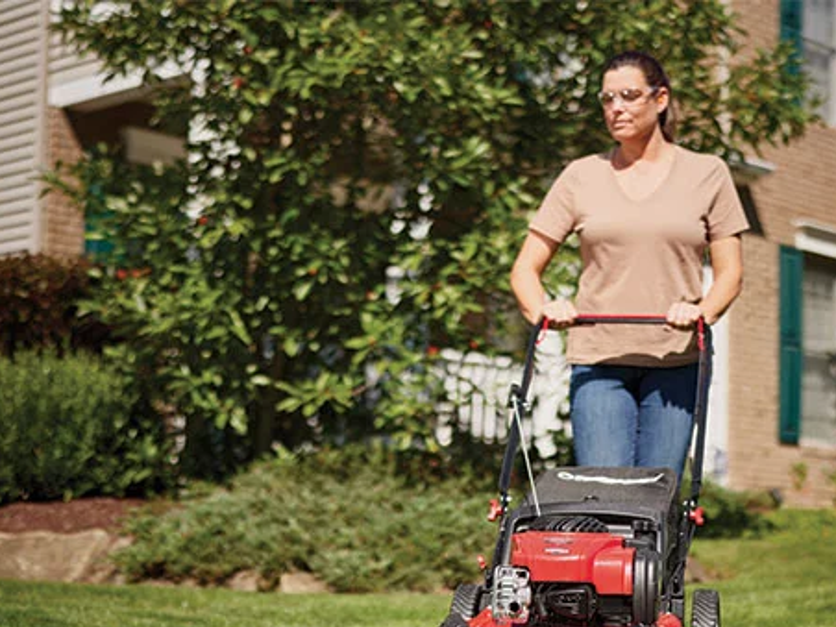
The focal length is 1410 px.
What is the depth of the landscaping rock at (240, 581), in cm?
823.8
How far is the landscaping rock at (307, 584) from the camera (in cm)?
816.4
